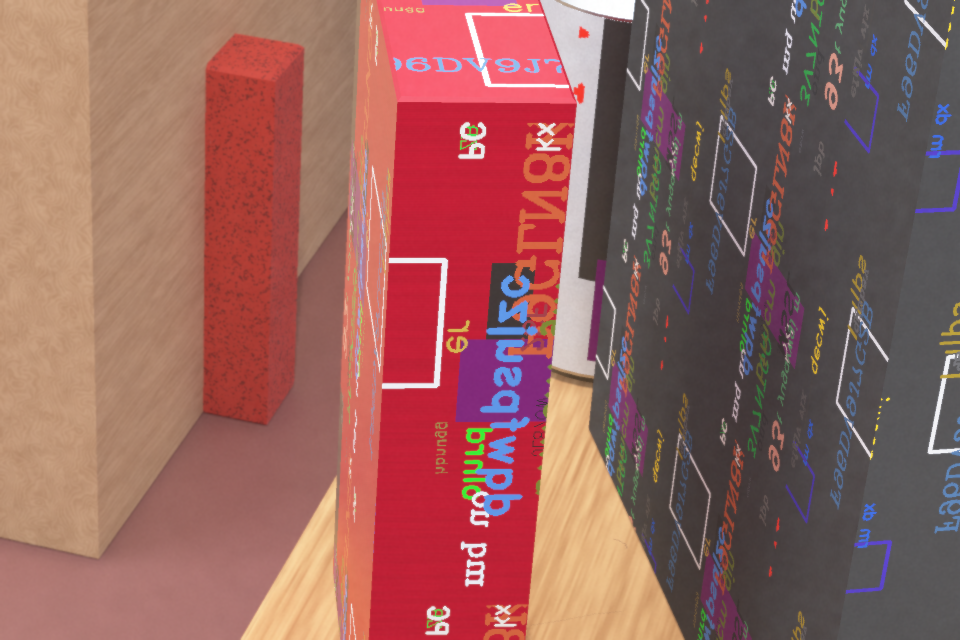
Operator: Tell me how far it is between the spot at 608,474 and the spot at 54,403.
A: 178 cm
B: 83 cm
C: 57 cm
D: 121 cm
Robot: D
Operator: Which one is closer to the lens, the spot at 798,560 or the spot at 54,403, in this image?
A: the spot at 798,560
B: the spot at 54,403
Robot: A
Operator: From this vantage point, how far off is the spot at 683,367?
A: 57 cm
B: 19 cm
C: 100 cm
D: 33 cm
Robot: A
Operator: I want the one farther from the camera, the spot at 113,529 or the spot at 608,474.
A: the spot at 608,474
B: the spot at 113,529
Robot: B
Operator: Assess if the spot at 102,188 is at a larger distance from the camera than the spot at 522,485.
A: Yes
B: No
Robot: A
